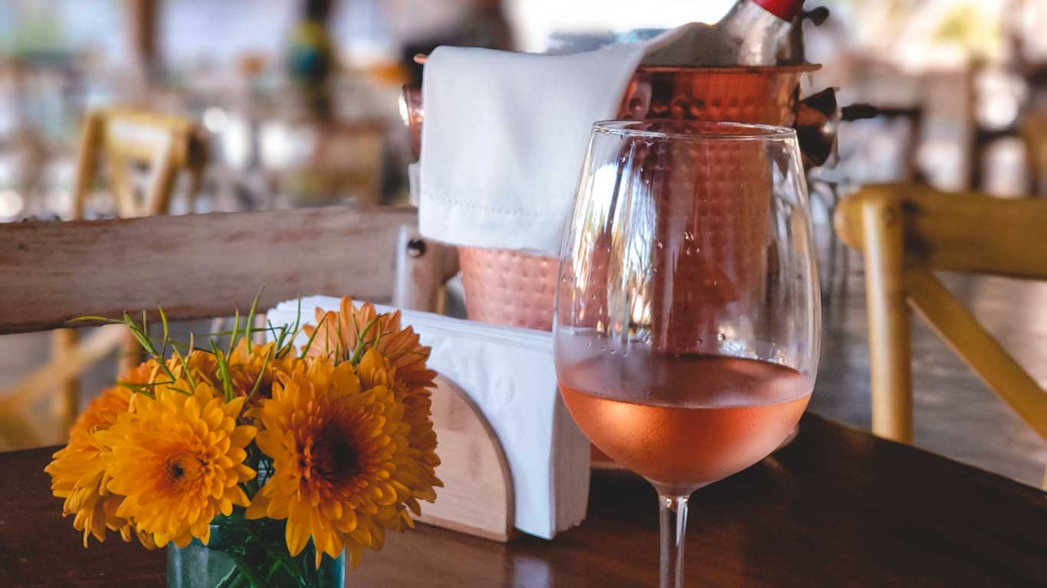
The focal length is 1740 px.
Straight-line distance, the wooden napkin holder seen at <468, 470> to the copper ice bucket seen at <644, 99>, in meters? 0.194 m
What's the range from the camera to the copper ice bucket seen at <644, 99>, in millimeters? 804 mm
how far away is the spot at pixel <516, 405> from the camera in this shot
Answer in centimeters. 73.0 cm
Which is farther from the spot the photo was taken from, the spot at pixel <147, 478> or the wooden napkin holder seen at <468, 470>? the wooden napkin holder seen at <468, 470>
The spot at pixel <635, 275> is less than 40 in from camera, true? yep
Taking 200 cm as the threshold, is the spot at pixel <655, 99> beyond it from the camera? nope
